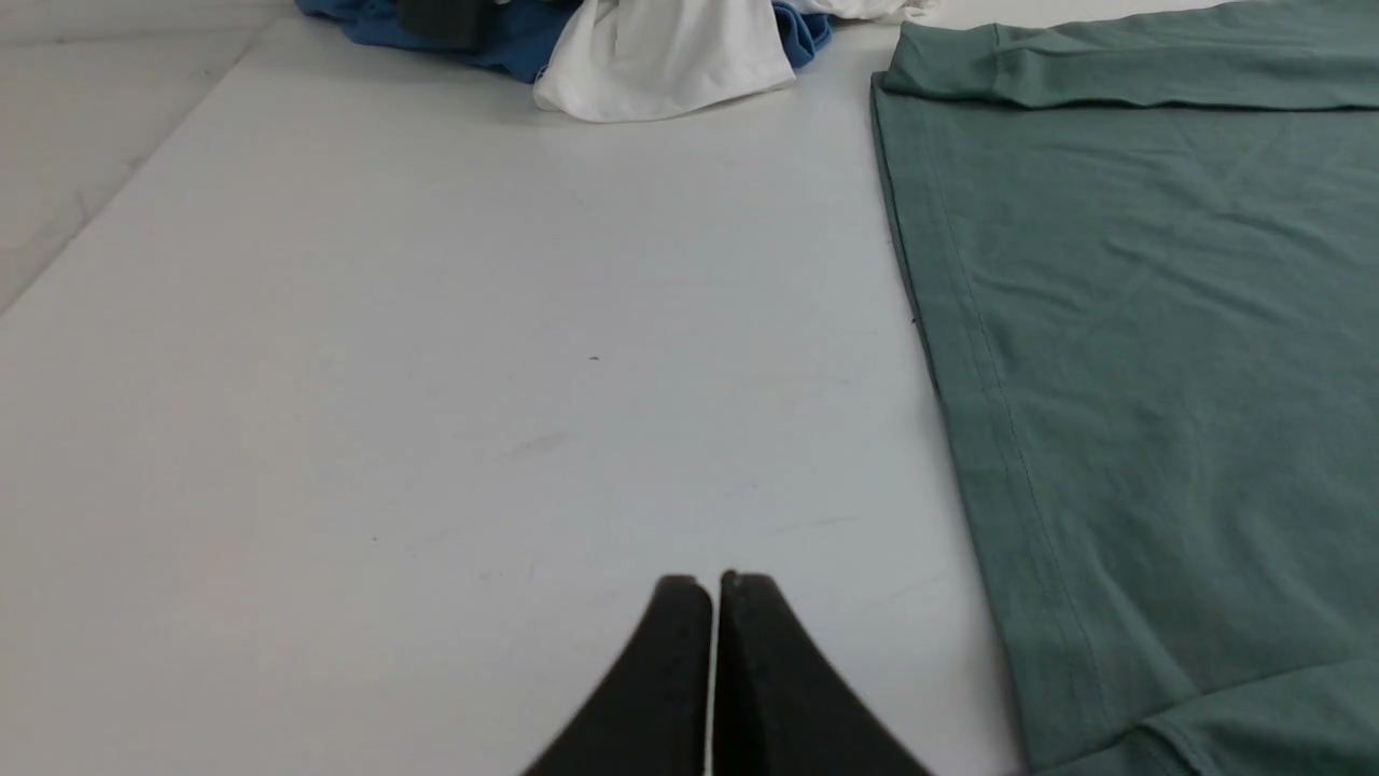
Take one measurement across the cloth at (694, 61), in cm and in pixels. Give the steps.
Actual size ≈ 13.0 cm
Edge pixels: (551, 61), (788, 61)
Size in the image = 788 - 551 = 237 px
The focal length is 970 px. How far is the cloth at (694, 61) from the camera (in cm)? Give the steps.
Distance = focal length · actual size / size in the image = 970 · 13.0 / 237 = 53.2 cm
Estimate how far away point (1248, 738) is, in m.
0.233
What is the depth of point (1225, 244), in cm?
39.3
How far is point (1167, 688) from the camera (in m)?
0.251
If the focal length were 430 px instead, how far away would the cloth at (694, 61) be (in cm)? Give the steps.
Distance = focal length · actual size / size in the image = 430 · 13.0 / 237 = 23.6 cm
